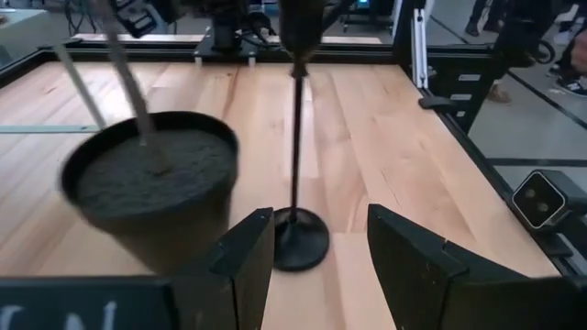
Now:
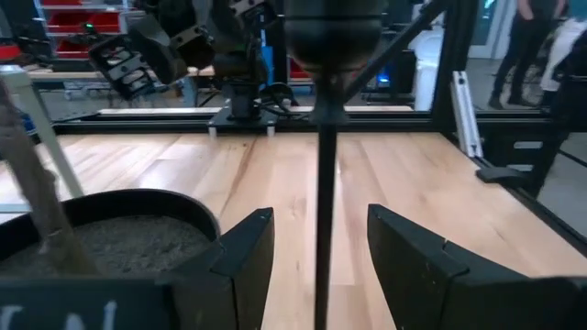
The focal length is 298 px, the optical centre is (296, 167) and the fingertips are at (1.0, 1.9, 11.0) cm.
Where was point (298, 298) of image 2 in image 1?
[279, 184]
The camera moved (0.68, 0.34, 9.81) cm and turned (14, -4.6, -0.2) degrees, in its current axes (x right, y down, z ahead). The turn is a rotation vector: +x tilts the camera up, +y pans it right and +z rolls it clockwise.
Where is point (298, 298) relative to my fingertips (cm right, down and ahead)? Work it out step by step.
Same point in image 1: (279, 184)
Lens distortion: small
Without the rotation = (279, 184) rotated by (-14, 4.6, 0.2) degrees = (303, 260)
Disparity in y = 260 - 298 = -38 px
Pixels from centre = 260 - 167 = 93 px
Depth = (focal length × move down - pixels from centre × move ahead) / disparity = (298 × 0.34 - 93 × 9.81) / (-38) = (101.32 - 912.33) / (-38) = -811.01 / (-38) = 21.3 cm
Right of the camera = (x - centre x) × depth / focal length = (298 - 296) × 21.3 / 298 = 0.1 cm
Down from the camera = (y - centre y) × depth / focal length = (298 - 167) × 21.3 / 298 = 9.4 cm
From the fingertips = (right, down, depth) - fingertips = (0.1, 9.4, 21.3) - (1.0, 1.9, 11.0) = (-0.9, 7.5, 10.3) cm
Would the fingertips close on that exact spot? no
